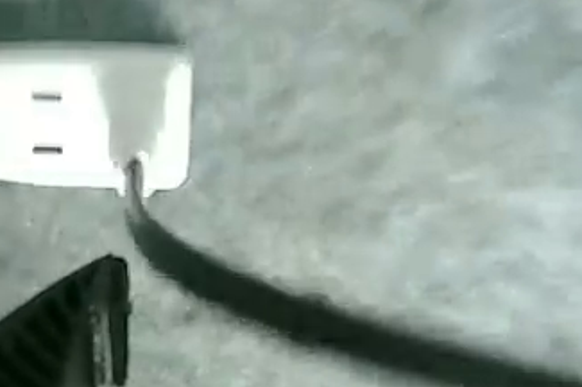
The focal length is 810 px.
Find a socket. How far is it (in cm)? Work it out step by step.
Location: (72, 120)
Endpoints: (62, 185), (67, 41)
Size in the image = sqrt((67 - 62)^2 + (185 - 41)^2) = 144 px
Actual size ≈ 3.1 cm
Distance = focal length * actual size / size in the image = 810 * 3.1 / 144 = 17.4 cm
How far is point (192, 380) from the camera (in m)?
0.214
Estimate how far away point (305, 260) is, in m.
0.204
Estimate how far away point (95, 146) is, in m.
0.172
